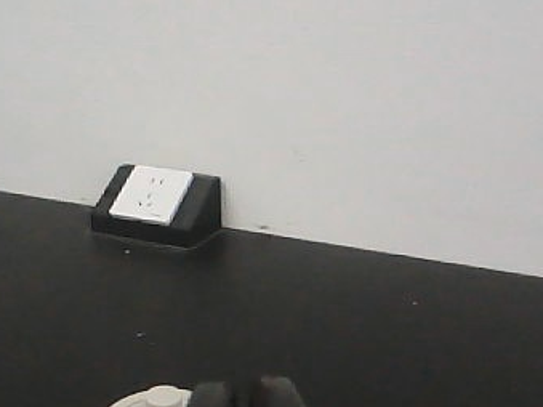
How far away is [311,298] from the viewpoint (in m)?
0.83

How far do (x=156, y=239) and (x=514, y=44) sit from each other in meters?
0.46

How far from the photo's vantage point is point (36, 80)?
3.569 ft

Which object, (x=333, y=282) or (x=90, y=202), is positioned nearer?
(x=333, y=282)

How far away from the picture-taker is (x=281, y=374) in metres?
0.68

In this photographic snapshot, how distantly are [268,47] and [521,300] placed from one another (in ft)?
1.32

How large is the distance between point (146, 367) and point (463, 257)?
1.370ft

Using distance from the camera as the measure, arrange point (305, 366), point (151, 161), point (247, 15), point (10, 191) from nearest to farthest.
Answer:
point (305, 366), point (247, 15), point (151, 161), point (10, 191)

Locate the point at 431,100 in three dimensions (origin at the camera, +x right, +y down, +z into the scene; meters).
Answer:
(0.176, -0.114, 0.892)

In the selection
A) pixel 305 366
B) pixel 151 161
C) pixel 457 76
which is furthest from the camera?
pixel 151 161

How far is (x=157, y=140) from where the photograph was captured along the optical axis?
1.04 m

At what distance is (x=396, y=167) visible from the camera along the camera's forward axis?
931 mm

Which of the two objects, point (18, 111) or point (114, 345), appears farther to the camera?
point (18, 111)

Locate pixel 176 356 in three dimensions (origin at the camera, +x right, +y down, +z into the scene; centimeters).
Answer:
(-8.6, 14.0, 71.3)

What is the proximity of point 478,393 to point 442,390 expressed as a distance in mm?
29

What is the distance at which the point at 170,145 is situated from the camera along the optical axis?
1.04m

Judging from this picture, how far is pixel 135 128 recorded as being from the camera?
105.0 cm

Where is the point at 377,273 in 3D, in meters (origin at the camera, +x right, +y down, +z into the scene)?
(0.119, 0.079, 0.901)

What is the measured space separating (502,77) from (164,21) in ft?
1.34

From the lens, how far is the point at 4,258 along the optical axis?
92.0cm

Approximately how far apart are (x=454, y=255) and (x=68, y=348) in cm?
46.0

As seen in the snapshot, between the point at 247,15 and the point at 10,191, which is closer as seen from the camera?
the point at 247,15

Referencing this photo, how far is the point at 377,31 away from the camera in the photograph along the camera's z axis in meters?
0.89
